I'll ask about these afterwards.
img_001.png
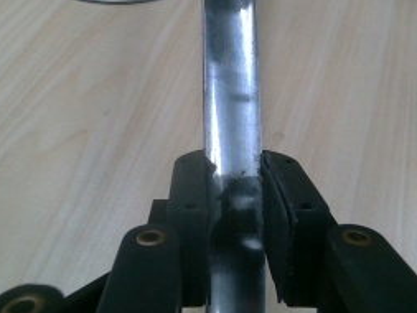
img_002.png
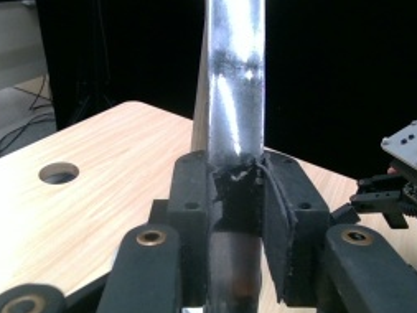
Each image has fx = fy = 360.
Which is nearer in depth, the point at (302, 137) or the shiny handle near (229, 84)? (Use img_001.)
The shiny handle near (229, 84)
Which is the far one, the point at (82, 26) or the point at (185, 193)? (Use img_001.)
The point at (82, 26)
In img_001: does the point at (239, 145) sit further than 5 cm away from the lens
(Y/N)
Y
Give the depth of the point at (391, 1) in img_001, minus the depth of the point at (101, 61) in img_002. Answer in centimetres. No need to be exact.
-116 cm
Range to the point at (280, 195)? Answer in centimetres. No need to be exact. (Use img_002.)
~9 cm
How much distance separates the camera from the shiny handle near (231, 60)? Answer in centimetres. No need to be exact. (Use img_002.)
~11 cm
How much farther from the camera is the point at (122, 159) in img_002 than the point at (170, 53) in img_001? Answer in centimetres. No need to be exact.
31 cm
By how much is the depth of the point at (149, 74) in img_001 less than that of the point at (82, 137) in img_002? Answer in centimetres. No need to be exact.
35 cm
